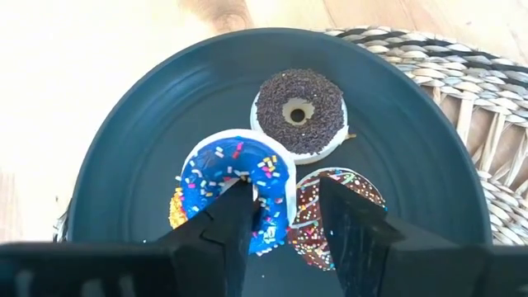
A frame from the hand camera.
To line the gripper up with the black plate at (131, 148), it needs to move 8.4 cm to the left.
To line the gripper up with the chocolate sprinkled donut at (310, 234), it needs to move 1.1 cm to the right.
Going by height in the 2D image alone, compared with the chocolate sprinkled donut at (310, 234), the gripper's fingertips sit higher.
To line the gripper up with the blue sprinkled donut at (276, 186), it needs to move 0.6 cm to the left.
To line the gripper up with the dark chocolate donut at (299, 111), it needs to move 0.7 cm to the right.
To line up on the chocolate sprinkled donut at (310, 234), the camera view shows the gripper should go down.
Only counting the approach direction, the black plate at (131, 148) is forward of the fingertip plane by 4.3 cm.
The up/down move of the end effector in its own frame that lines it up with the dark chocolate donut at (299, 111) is 2.5 cm up.
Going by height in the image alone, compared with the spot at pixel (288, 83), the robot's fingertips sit lower.
